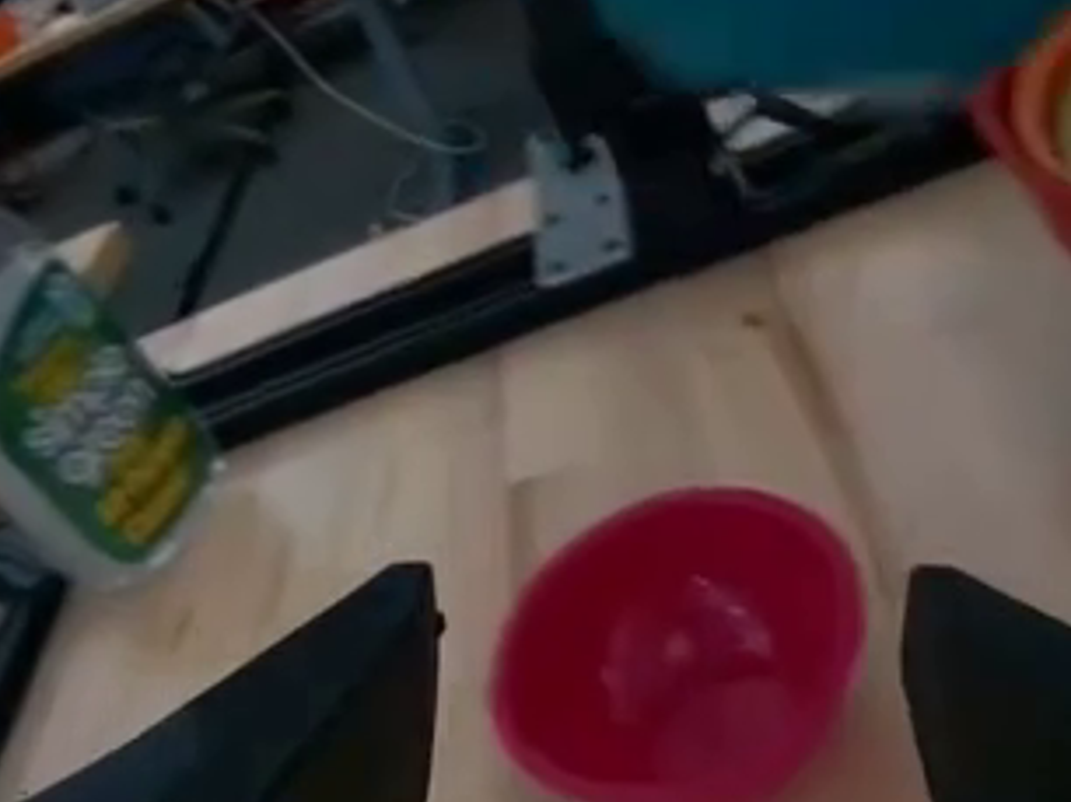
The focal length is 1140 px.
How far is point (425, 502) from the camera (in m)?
0.521
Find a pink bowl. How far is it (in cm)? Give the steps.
Location: (684, 649)
Opposite edges: (498, 651), (859, 651)
Span in pixels = 859 - 498 = 361 px
Real span ≈ 11.1 cm
Depth = focal length · real span / span in pixels = 1140 · 11.1 / 361 = 35.1 cm
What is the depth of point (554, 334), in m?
0.585
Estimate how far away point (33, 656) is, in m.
0.541
